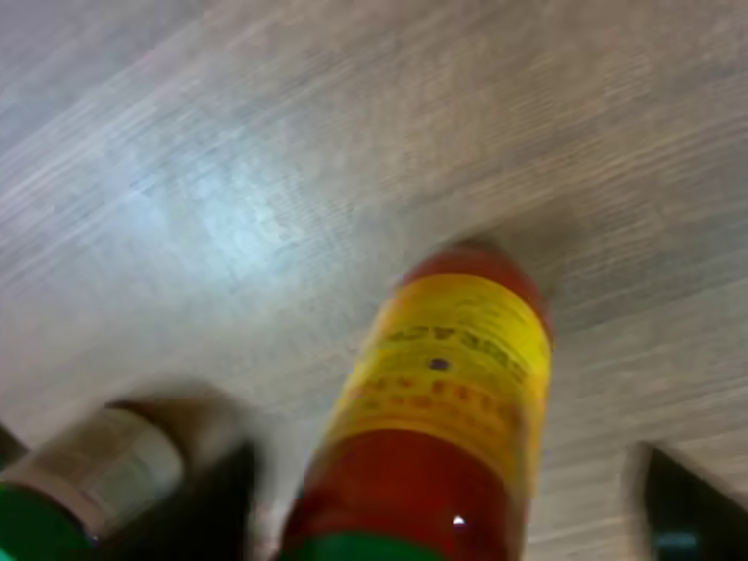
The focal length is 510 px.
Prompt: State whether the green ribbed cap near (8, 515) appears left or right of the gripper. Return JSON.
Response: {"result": "left"}

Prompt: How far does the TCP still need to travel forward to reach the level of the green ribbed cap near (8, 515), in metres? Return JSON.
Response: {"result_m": 0.065}

